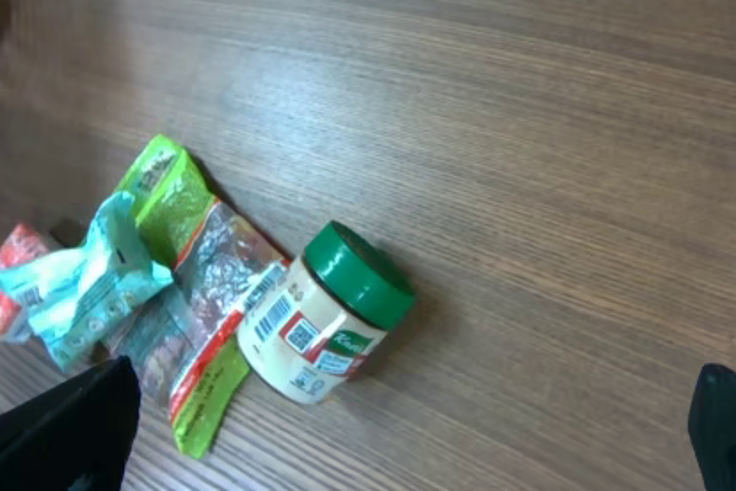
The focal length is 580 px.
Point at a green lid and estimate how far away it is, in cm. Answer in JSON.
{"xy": [361, 278], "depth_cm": 29.7}
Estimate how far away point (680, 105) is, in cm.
33.2
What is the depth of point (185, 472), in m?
0.367
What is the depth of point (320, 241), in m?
0.314
